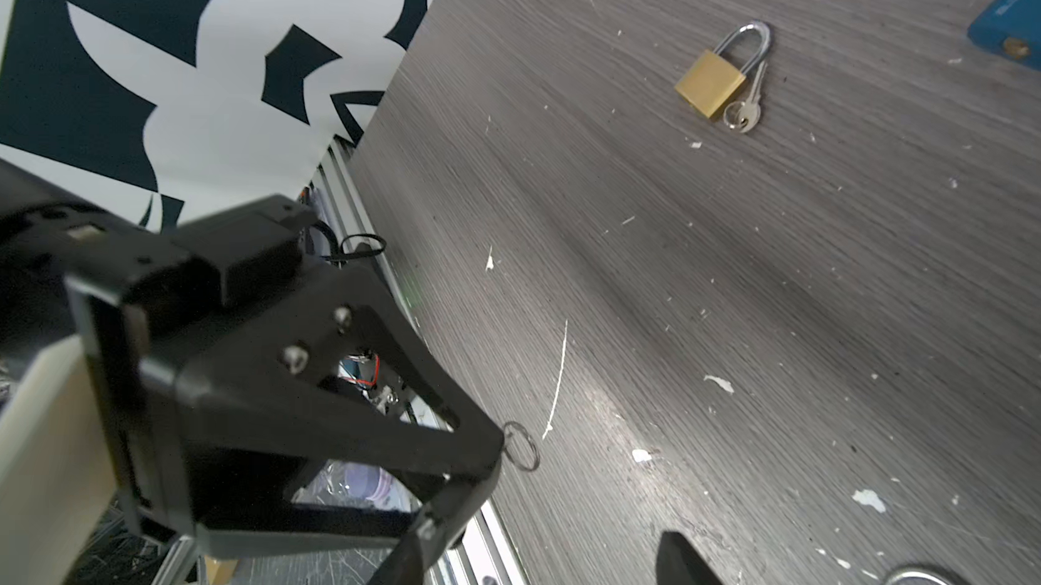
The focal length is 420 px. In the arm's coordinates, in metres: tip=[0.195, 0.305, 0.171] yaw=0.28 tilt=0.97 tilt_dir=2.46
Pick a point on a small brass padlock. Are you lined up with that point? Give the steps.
Small brass padlock: at (714, 79)
Spot straight below the gripper: (737, 490)
Offset right in the picture: about 0.019 m (measured parallel to the ground, though from here the point appears left of the landing spot)
Offset up in the picture: about 0.214 m
Picture right, in the arm's axes = (cos(yaw), sin(yaw)) = (cos(0.28), sin(0.28)) = (0.961, 0.276)
Picture up, in the arm's axes = (-sin(yaw), cos(yaw)) = (-0.276, 0.961)
Move = offset right * picture right + offset up * picture up = 0.019 * (0.961, 0.276) + 0.214 * (-0.276, 0.961) = (-0.041, 0.211) m
Goal = tip + move = (0.195, 0.305) + (-0.041, 0.211) = (0.154, 0.516) m
Distance to move = sqrt((-0.041)^2 + 0.211^2) = 0.215 m
Lined up (within 0.02 m)? 0.215 >= 0.02, so no
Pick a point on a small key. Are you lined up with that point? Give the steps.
Small key: at (743, 112)
Spot straight below the gripper: (737, 490)
Offset right in the picture: about 0.029 m
Offset up in the picture: about 0.191 m
Picture right, in the arm's axes = (cos(yaw), sin(yaw)) = (cos(0.28), sin(0.28)) = (0.961, 0.276)
Picture up, in the arm's axes = (-sin(yaw), cos(yaw)) = (-0.276, 0.961)
Move = offset right * picture right + offset up * picture up = 0.029 * (0.961, 0.276) + 0.191 * (-0.276, 0.961) = (-0.025, 0.192) m
Goal = tip + move = (0.195, 0.305) + (-0.025, 0.192) = (0.170, 0.497) m
Distance to move = sqrt((-0.025)^2 + 0.192^2) = 0.194 m
Lined up (within 0.02 m)? 0.194 >= 0.02, so no
